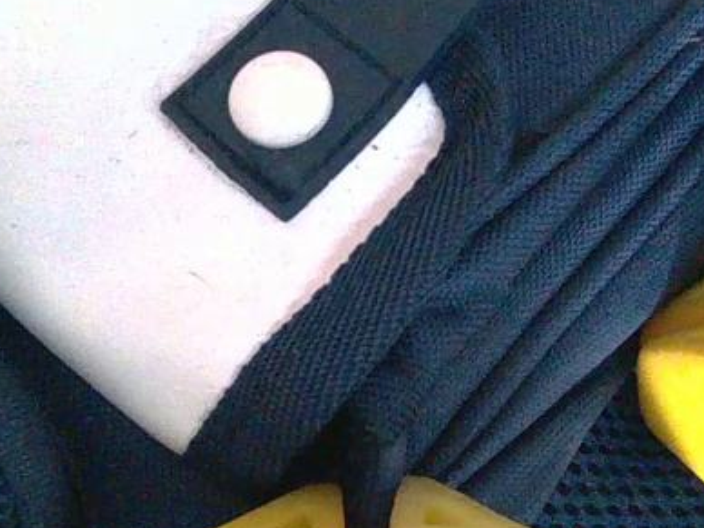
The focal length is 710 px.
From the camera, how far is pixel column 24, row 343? In camera coordinates, pixel column 24, row 343 has a depth of 10.0 cm.
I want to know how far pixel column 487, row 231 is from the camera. In this image, the depth of pixel column 487, row 231 is roughly 10.3 cm.
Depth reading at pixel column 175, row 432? Pixel column 175, row 432 lies at roughly 9.6 cm from the camera.
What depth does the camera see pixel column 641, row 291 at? In camera coordinates, pixel column 641, row 291 has a depth of 11.5 cm.
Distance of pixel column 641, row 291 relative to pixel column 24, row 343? As the crow flies, pixel column 24, row 343 to pixel column 641, row 291 is 9.6 cm.
